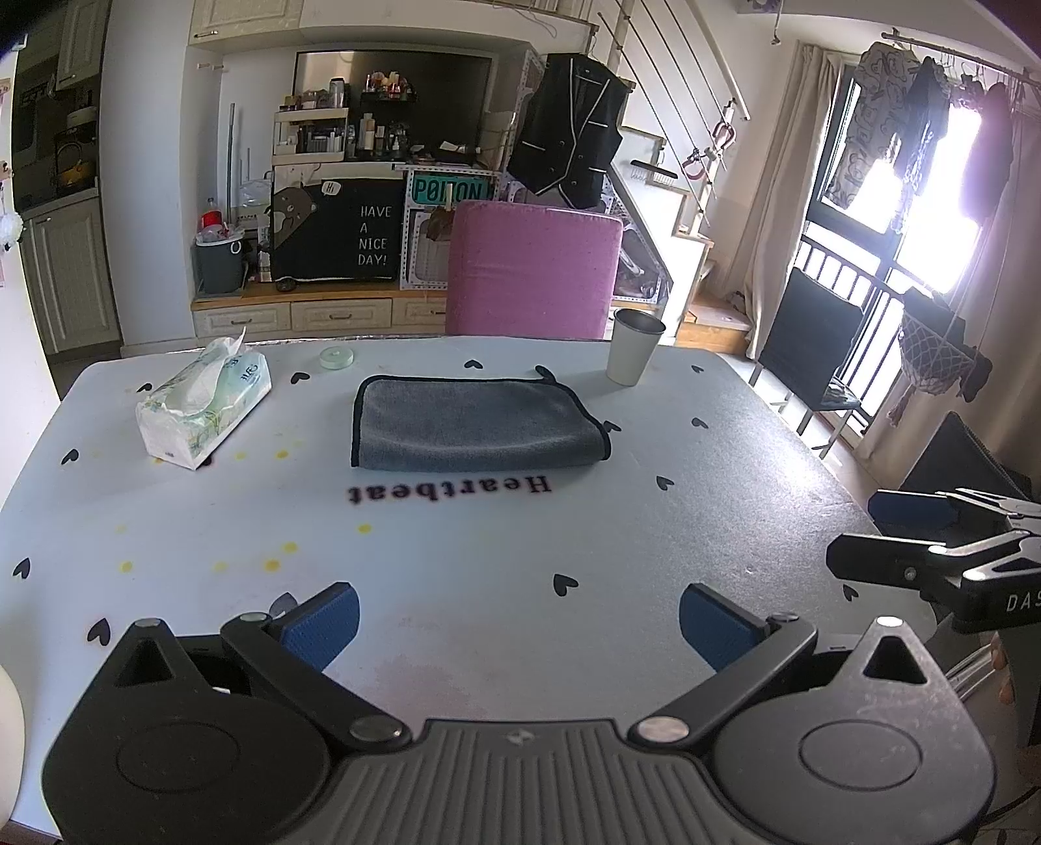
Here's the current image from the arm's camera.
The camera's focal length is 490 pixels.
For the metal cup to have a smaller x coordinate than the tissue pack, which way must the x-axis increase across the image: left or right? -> Left.
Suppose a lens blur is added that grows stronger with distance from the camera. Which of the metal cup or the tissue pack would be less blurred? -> The tissue pack.
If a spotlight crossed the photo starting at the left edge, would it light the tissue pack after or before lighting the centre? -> Before.
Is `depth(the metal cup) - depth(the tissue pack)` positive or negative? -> Positive.
